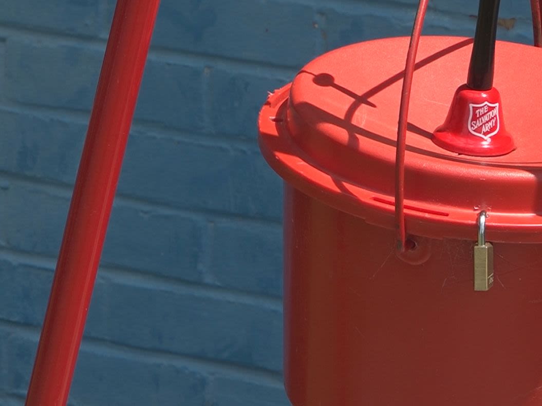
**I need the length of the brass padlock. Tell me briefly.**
I make the brass padlock about 4.8 centimeters.

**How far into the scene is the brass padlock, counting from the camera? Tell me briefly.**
96.0 centimeters.

